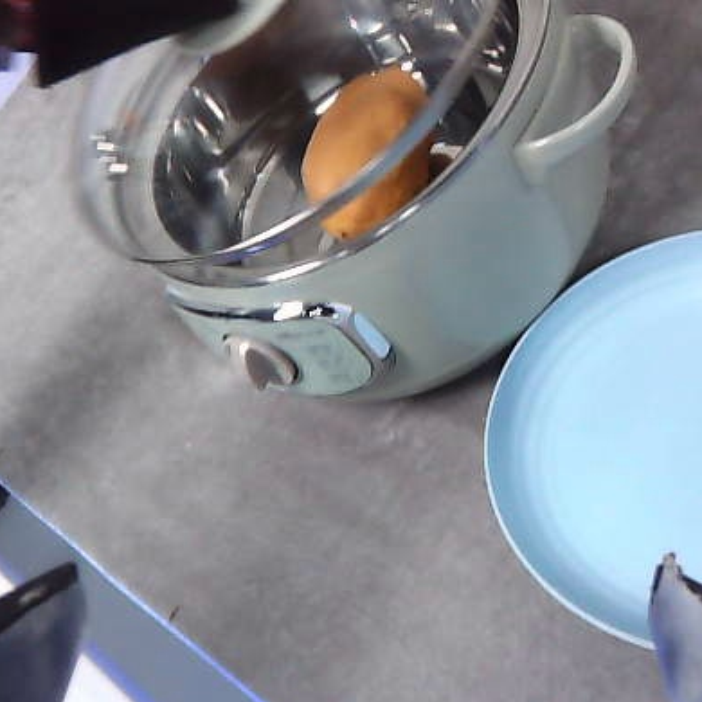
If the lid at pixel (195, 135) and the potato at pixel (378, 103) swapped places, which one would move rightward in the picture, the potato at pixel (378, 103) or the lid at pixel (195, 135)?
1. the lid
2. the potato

1

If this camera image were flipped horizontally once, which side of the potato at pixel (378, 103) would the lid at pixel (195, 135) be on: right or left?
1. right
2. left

1

